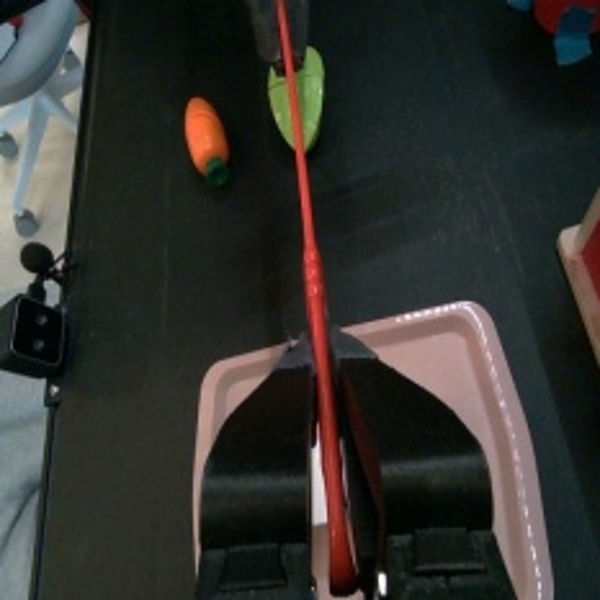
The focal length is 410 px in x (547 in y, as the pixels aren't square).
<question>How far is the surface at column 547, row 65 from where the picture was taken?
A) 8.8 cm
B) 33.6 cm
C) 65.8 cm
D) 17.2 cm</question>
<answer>B</answer>
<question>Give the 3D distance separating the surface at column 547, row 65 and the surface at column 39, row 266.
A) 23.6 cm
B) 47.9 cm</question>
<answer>B</answer>
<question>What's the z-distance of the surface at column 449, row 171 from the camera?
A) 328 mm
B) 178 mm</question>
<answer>A</answer>
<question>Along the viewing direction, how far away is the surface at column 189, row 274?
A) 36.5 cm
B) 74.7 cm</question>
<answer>A</answer>
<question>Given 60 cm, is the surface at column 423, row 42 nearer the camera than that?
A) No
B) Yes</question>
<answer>B</answer>
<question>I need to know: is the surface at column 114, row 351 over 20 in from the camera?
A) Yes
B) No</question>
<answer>B</answer>
